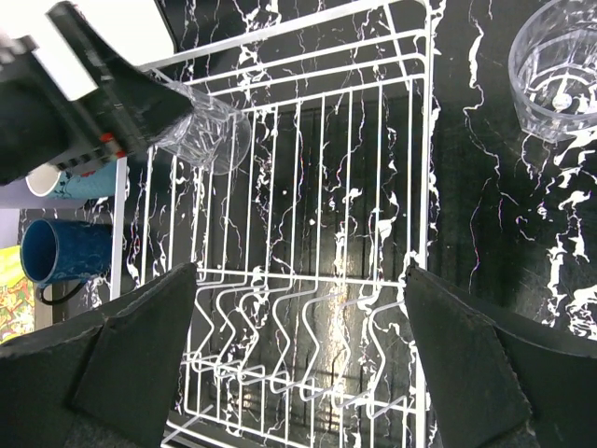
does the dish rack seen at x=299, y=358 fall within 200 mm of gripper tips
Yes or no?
No
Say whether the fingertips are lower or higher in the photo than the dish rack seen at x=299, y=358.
Higher
